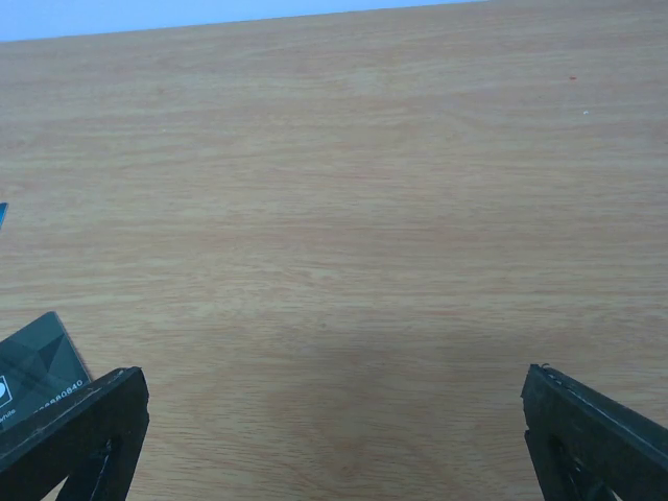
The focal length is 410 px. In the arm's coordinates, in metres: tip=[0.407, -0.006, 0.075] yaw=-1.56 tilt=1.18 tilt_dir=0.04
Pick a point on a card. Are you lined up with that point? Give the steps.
Card: at (43, 370)
Where the gripper would land if lowered straight down: (348, 463)
Error right in the picture: about -0.131 m
Error up in the picture: about 0.038 m
Picture right, in the arm's axes = (cos(yaw), sin(yaw)) = (cos(-1.56), sin(-1.56)) = (0.011, -1.000)
Picture up, in the arm's axes = (-sin(yaw), cos(yaw)) = (1.000, 0.011)
Move = error right * picture right + error up * picture up = -0.131 * (0.011, -1.000) + 0.038 * (1.000, 0.011) = (0.037, 0.131) m
Goal = tip + move = (0.407, -0.006) + (0.037, 0.131) = (0.444, 0.125) m
Length of the move = sqrt(0.037^2 + 0.131^2) = 0.136 m
Lined up (within 0.02 m)? 0.136 >= 0.02, so no
